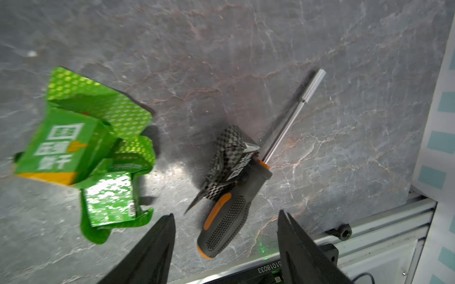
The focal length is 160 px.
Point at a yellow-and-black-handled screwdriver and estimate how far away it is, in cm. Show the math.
Pixel: (228, 216)
Endpoints: (202, 255), (325, 71)
Apparent size = sqrt((325 - 202)**2 + (255 - 71)**2) = 221 px
Actual size ~ 20.0 cm
Depth = focal length * actual size / apparent size = 160 * 20.0 / 221 = 14.5 cm
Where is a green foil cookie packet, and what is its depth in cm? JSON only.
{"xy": [89, 151], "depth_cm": 10.0}
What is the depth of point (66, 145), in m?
0.096
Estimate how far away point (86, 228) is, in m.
0.119
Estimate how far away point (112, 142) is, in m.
0.116
